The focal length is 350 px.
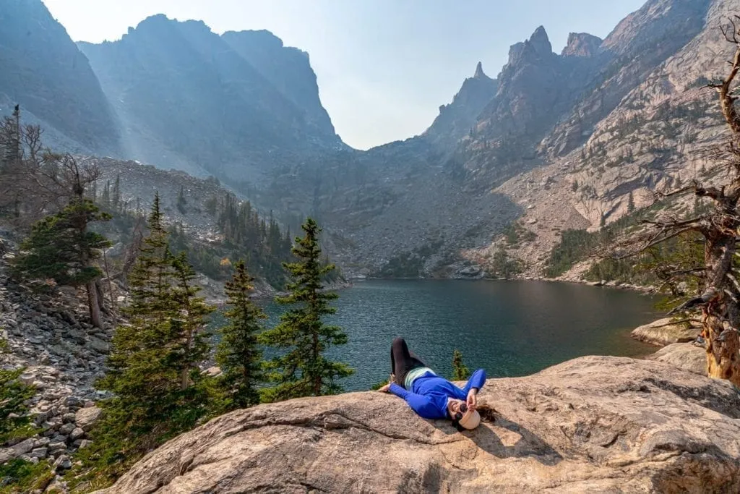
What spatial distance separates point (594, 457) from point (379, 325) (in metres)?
56.0

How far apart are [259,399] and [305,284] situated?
21.3 ft

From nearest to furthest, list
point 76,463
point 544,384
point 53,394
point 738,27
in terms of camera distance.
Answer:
1. point 544,384
2. point 738,27
3. point 76,463
4. point 53,394

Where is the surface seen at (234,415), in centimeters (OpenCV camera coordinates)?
(-224, 279, 580)

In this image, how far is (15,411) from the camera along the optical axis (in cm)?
1098

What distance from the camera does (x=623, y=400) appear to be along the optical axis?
6742 millimetres

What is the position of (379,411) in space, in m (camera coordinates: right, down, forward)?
(0.15, 2.81, 6.01)

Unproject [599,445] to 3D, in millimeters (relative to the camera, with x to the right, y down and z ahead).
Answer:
(3730, 3219, 5703)

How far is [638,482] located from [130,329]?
70.3 feet

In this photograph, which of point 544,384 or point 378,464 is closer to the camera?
point 378,464

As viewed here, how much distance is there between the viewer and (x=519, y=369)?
39.9 meters

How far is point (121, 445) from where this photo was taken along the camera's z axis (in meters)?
15.1

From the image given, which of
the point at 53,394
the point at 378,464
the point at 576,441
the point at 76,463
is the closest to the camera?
the point at 378,464

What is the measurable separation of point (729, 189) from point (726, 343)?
4.66 m

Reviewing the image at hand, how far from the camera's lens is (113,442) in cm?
1514

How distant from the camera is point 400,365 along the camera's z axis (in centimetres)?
871

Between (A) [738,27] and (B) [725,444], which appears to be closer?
(B) [725,444]

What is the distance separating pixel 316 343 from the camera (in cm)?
1900

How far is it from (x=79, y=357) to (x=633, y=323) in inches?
2812

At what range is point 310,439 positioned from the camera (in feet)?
16.7

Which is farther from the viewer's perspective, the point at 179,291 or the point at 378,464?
the point at 179,291

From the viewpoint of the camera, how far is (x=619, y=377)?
7734mm

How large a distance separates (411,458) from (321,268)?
578 inches
